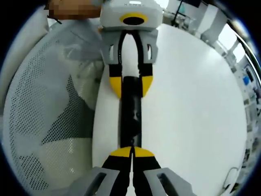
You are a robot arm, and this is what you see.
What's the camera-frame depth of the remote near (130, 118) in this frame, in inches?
Somewhere near 5.9 in.
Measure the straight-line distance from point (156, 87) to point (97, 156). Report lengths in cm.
My estimate is 19.4 cm.
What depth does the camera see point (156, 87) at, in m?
Point (156, 87) sits about 0.193 m away.
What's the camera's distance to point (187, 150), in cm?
Maybe 14.8 cm.
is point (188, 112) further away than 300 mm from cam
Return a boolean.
False
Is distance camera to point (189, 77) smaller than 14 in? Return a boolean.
True
